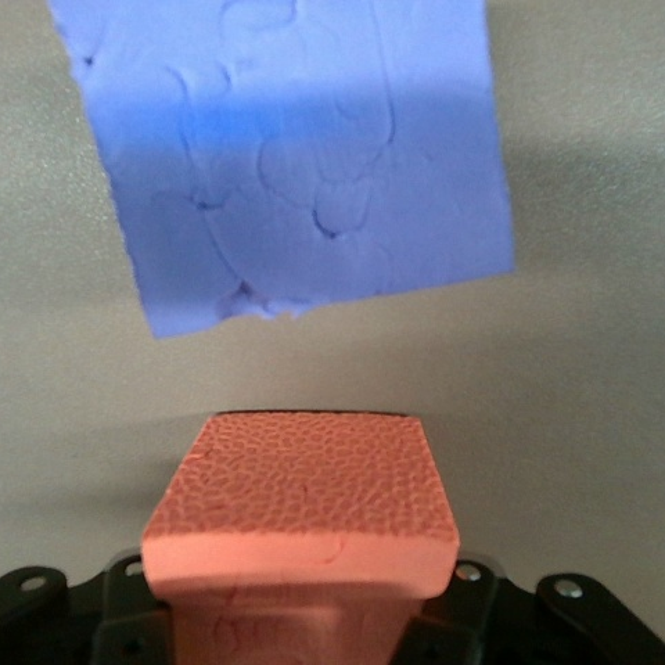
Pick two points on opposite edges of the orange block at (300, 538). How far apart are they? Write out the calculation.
Real size: about 5.6 cm
Endpoints: (143, 538), (457, 538)
Size in pixels = 457 - 143 = 314 px
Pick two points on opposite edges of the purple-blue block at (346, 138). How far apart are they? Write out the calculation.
Real size: about 5.9 cm
Endpoints: (105, 168), (493, 120)
Size in pixels = sqrt((493 - 105)^2 + (168 - 120)^2) = 391 px
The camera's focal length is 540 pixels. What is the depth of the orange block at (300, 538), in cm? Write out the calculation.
Depth = focal length * real size / size in pixels = 540 * 5.6 / 314 = 9.6 cm
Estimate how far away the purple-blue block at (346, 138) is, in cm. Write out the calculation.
Depth = focal length * real size / size in pixels = 540 * 5.9 / 391 = 8.1 cm
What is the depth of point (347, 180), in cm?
8.3
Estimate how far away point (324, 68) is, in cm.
7.8
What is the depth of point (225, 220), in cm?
8.3
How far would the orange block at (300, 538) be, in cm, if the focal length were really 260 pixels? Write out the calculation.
Depth = focal length * real size / size in pixels = 260 * 5.6 / 314 = 4.6 cm
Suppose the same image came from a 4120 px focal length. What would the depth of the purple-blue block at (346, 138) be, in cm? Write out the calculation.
Depth = focal length * real size / size in pixels = 4120 * 5.9 / 391 = 62.2 cm
